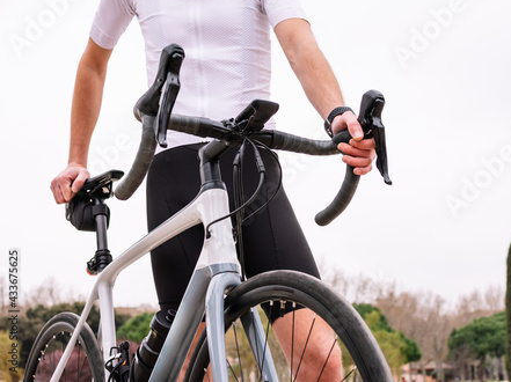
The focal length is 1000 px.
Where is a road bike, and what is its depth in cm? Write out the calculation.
Location: (216, 267)
Endpoints: (129, 379), (372, 90)
Apparent span = sqrt((372 - 129)^2 + (379 - 90)^2) = 378 px
True span ≈ 61.9 cm
Depth = focal length * true span / apparent span = 1000 * 61.9 / 378 = 163.8 cm
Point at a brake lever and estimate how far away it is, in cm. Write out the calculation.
Location: (162, 92)
Endpoints: (158, 142), (174, 44)
Apparent span = sqrt((174 - 158)^2 + (142 - 44)^2) = 99 px
True span ≈ 15.0 cm
Depth = focal length * true span / apparent span = 1000 * 15.0 / 99 = 151.5 cm
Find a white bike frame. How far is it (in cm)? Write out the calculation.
Location: (197, 292)
Endpoints: (107, 377), (227, 197)
Apparent span = sqrt((227 - 107)^2 + (377 - 197)^2) = 216 px
True span ≈ 35.9 cm
Depth = focal length * true span / apparent span = 1000 * 35.9 / 216 = 166.2 cm
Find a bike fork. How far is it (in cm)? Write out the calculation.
Location: (219, 330)
Endpoints: (212, 278), (263, 380)
Apparent span = sqrt((263 - 212)^2 + (380 - 278)^2) = 114 px
True span ≈ 18.1 cm
Depth = focal length * true span / apparent span = 1000 * 18.1 / 114 = 158.8 cm
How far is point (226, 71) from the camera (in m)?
1.933
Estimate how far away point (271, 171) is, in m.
1.841
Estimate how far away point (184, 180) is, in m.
1.894
